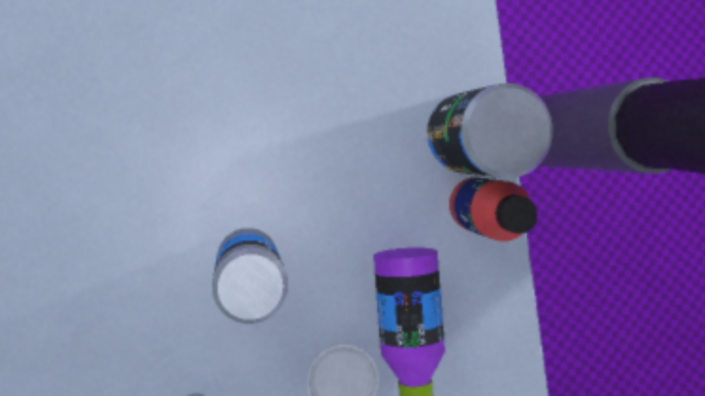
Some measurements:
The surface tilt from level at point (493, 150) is 0 degrees.
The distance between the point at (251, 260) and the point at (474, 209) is 20 centimetres.
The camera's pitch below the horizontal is 80 degrees.
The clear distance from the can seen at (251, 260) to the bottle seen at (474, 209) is 16 centimetres.
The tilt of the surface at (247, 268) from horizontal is 0 degrees.
